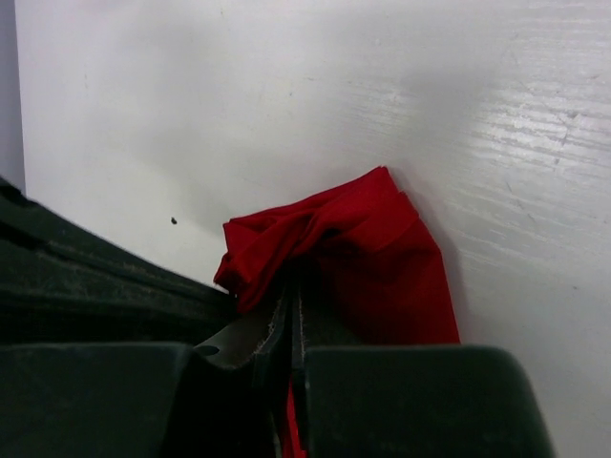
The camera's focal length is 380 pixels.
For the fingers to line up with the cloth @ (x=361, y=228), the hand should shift 0.021 meters right.
